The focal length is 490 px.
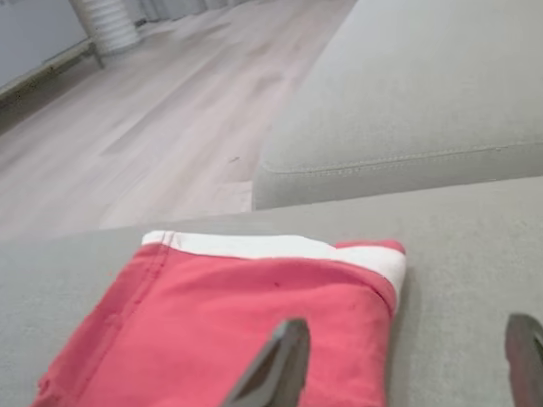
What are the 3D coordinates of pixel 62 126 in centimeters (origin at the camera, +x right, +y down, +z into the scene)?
(-83.0, -29.7, 237.3)

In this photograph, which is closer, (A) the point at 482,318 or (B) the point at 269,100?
(A) the point at 482,318

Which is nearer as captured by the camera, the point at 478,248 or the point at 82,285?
the point at 478,248

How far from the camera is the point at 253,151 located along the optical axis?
156.8 cm

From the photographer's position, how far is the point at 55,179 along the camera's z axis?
1.85 m

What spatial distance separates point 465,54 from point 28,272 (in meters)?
0.55

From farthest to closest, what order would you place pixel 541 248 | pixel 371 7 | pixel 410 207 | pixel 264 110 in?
pixel 264 110, pixel 371 7, pixel 410 207, pixel 541 248

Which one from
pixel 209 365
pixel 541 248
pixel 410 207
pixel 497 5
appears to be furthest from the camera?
pixel 497 5

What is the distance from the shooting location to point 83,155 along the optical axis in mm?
1983

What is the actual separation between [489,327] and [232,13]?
3601mm

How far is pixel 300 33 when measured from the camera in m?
2.65

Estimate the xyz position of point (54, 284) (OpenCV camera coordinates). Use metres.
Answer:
(-0.168, 0.067, 0.436)

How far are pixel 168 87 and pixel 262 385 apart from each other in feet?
7.99

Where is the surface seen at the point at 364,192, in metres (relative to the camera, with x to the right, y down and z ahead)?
(0.102, -0.014, 0.552)

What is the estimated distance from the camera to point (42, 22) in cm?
280.7

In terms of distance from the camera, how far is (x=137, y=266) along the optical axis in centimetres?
30.6

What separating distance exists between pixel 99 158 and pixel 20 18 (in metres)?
1.16

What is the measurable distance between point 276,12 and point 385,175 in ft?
9.53

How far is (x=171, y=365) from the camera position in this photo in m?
0.24

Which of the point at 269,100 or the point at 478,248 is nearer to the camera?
the point at 478,248

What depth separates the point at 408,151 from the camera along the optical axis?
0.54m

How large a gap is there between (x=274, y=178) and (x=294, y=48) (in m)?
1.93

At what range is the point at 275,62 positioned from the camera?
7.628 ft
